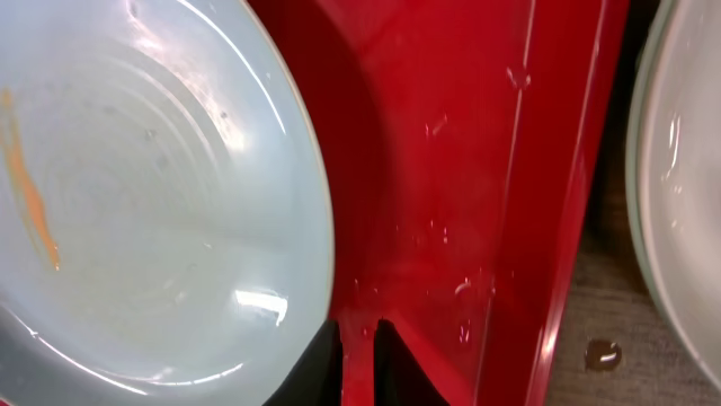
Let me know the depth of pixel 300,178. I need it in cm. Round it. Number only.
11
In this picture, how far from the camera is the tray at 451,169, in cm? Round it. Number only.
10
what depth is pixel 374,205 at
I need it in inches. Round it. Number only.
4
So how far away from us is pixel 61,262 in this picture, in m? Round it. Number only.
0.14
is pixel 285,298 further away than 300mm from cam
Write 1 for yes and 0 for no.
0
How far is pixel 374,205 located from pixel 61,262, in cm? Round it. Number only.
13
